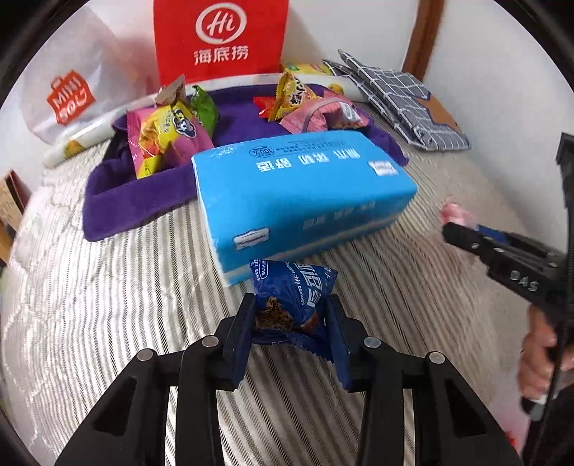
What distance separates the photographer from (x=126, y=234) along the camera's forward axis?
160mm

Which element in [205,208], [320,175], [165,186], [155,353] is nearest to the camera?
[155,353]

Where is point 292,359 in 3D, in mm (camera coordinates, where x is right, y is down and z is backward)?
(1, 73, -125)

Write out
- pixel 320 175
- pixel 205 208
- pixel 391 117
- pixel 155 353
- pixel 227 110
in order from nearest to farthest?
pixel 155 353 < pixel 205 208 < pixel 320 175 < pixel 227 110 < pixel 391 117

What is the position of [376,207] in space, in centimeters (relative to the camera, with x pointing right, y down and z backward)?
(6.0, -2.6, -14.7)

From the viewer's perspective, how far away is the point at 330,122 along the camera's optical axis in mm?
225

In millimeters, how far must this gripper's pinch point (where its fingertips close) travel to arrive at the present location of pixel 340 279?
48

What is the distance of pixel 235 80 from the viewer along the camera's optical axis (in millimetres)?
277

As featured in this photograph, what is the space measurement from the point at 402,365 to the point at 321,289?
0.06 metres

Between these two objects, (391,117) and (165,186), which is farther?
(391,117)

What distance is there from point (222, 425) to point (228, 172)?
157mm

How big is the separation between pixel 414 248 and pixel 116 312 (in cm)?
26.0

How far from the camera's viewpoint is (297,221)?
121 millimetres

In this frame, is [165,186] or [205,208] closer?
[205,208]

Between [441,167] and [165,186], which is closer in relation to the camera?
[165,186]

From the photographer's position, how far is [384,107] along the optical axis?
324mm

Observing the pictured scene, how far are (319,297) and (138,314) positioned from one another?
0.13m

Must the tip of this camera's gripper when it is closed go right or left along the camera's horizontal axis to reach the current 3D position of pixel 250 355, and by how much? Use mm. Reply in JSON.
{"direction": "left", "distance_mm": 25}

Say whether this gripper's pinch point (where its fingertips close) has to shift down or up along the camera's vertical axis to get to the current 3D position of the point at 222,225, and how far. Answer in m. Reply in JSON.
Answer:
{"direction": "up", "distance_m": 0.044}

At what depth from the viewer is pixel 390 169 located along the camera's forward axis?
15.2 centimetres

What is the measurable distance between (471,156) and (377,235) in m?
0.45

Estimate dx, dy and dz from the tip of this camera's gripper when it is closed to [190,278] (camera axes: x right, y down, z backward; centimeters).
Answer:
(-7.3, -1.0, -1.7)

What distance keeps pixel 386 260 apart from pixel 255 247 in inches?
4.43

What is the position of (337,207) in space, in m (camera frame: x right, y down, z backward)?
(0.027, -0.022, -0.128)

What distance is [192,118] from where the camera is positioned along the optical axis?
0.628 ft

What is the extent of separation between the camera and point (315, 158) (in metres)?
0.14

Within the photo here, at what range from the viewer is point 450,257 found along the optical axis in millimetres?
183
